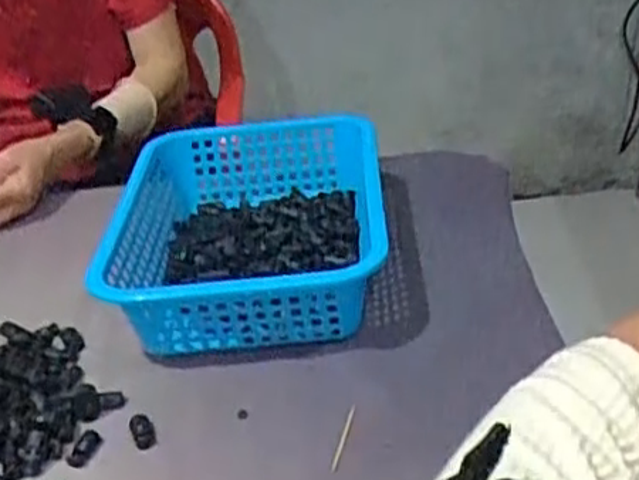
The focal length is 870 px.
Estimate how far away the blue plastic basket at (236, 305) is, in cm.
75.7
